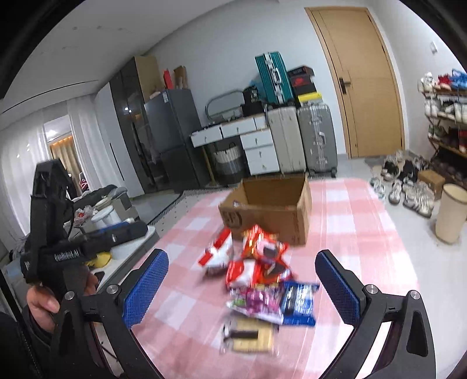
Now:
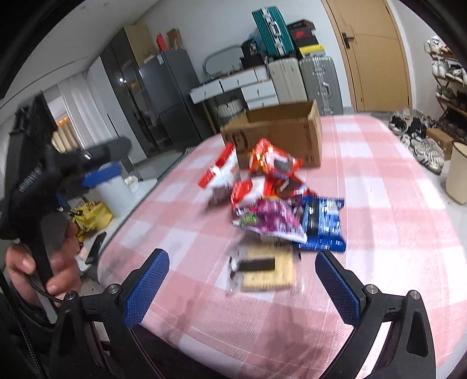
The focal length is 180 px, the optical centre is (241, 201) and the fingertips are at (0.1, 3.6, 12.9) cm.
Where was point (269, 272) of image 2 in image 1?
[253, 340]
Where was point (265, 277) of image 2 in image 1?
[250, 343]
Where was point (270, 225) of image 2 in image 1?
[256, 308]
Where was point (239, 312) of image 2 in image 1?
[230, 365]
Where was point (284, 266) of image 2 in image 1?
[265, 336]
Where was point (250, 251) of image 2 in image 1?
[239, 323]
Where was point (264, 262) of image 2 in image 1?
[250, 333]
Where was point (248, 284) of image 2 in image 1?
[237, 348]
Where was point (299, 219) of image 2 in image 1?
[279, 302]
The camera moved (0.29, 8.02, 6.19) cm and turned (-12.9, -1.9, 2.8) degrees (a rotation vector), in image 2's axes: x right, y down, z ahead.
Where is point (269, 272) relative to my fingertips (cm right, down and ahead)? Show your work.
Same point in image 1: (253, 340)
Lens distortion: too large to triangulate
Estimated depth ≈ 20.3 cm
Right of the camera ≈ 3.3 cm
Down from the camera ≈ 8.5 cm
From the fingertips = (right, down, depth) − fingertips = (3.3, 8.5, 20.3) − (0.1, 3.6, 12.9) = (3.2, 4.9, 7.4) cm
Between the fingers? no
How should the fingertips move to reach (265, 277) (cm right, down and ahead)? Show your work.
Same point in image 1: (250, 343)
Lens distortion: too large to triangulate
Estimated depth ≈ 20.0 cm
Right of the camera ≈ 2.9 cm
Down from the camera ≈ 9.0 cm
From the fingertips = (right, down, depth) − fingertips = (2.9, 9.0, 20.0) − (0.1, 3.6, 12.9) = (2.8, 5.4, 7.1) cm
Between the fingers? no
